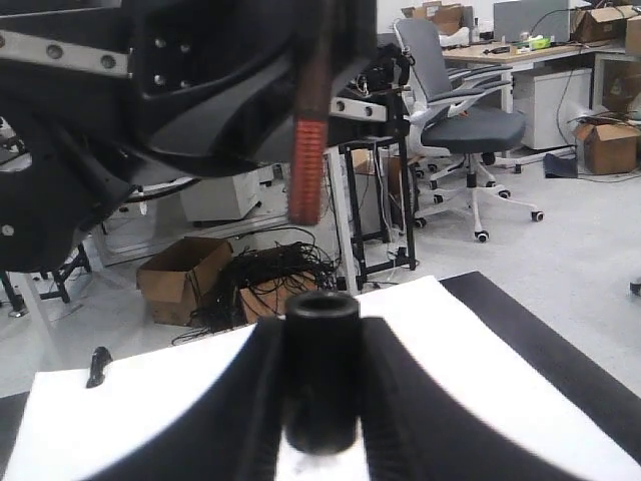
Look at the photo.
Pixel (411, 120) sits 2.55m from the camera.
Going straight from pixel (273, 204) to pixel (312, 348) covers 3.43m.
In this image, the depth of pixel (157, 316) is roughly 2.27m.
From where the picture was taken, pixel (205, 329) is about 2.16m away.
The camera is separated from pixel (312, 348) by 0.11m.
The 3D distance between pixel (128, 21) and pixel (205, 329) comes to 2.14m.
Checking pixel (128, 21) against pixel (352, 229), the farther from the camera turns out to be pixel (352, 229).
